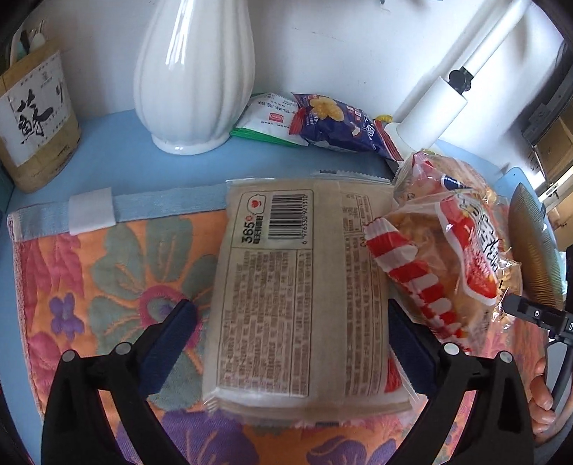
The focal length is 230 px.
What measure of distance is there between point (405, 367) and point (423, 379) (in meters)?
0.012

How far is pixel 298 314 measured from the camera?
0.294 ft

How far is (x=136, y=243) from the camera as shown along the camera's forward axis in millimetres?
111

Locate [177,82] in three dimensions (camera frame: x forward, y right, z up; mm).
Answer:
(100, -63, 87)

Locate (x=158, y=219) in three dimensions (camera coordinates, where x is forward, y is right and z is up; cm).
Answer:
(12.2, -7.7, 0.8)

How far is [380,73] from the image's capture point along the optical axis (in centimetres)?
21.0

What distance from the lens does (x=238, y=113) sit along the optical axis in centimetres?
15.3

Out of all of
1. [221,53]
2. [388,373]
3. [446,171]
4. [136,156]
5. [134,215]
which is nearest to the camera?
[388,373]

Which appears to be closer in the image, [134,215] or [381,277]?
[381,277]

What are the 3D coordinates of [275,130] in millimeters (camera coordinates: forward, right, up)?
(182, -10, 88)

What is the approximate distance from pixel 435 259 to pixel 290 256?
63mm

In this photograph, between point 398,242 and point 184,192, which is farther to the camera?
point 184,192

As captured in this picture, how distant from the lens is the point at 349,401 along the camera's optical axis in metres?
0.071

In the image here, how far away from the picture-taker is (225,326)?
9.0 cm

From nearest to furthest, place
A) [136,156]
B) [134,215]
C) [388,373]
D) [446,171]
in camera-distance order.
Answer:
[388,373], [134,215], [136,156], [446,171]

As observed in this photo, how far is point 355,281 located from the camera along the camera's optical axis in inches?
3.68

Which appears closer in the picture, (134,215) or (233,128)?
(134,215)

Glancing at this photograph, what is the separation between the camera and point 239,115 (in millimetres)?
158

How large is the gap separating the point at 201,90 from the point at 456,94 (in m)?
0.248

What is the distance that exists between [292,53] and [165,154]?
0.518ft

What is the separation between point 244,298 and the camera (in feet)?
0.312

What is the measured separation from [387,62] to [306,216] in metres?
0.240

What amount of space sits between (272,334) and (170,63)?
5.93 inches
